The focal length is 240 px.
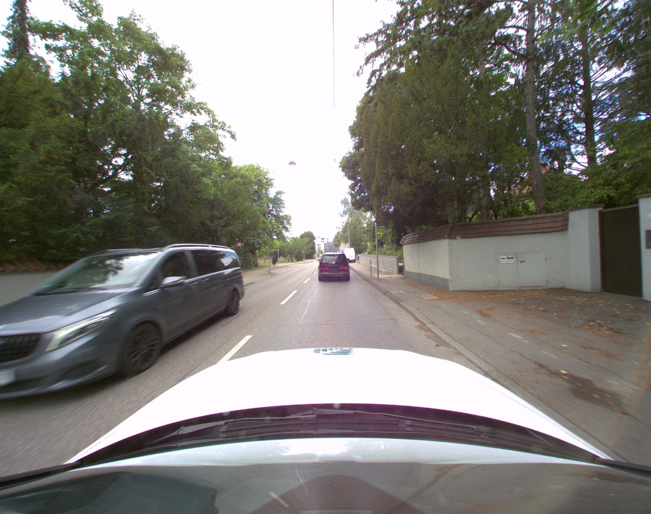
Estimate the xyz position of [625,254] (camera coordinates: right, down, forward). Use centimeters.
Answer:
(709, -2, 586)

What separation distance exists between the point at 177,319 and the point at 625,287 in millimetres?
9920

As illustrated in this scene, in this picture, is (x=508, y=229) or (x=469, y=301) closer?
(x=469, y=301)

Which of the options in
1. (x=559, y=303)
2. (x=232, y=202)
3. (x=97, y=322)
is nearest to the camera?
(x=97, y=322)

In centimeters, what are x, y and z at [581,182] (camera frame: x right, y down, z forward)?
(924, -266, 895)

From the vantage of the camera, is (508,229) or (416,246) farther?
(416,246)

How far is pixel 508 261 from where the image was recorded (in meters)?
7.62

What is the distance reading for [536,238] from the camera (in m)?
7.36

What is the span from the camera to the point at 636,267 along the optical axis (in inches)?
216

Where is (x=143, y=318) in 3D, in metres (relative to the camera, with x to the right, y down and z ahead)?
(-2.76, 0.92, 3.59)

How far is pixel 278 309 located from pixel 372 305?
8.66 feet

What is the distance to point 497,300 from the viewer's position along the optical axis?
20.2 ft

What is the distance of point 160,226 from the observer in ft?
43.5

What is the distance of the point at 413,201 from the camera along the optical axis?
7751 mm

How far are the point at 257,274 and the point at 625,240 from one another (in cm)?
2063

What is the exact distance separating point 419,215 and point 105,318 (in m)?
10.1

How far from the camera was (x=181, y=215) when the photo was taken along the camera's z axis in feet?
38.8

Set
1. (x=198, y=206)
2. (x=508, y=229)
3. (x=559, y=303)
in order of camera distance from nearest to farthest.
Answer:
1. (x=559, y=303)
2. (x=508, y=229)
3. (x=198, y=206)

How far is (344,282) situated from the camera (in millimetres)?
12715

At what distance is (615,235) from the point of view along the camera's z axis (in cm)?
605

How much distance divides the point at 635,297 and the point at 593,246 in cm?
160

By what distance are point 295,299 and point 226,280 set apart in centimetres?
250

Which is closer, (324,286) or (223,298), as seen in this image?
(223,298)
